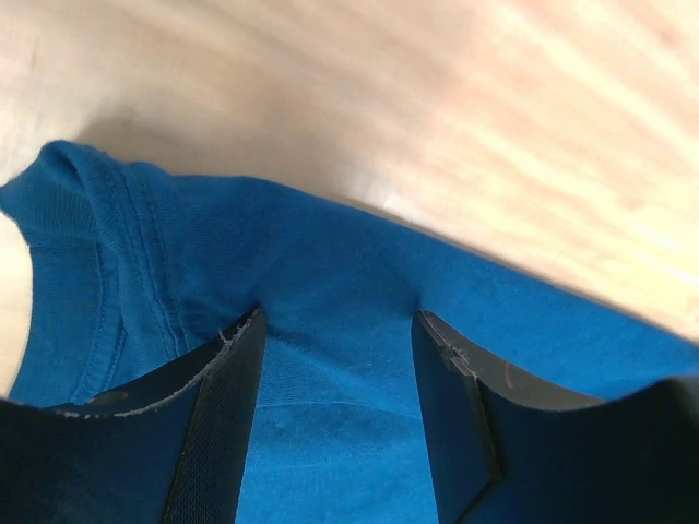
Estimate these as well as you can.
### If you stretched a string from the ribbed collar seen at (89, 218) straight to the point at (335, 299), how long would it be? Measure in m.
0.082 metres

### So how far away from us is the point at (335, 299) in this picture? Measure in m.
0.156 metres

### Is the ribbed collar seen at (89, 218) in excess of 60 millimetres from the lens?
Yep

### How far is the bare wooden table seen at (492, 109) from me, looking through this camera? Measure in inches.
5.6 inches

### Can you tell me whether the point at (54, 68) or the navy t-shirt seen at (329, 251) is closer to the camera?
The point at (54, 68)

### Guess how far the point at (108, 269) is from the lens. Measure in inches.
5.1 inches

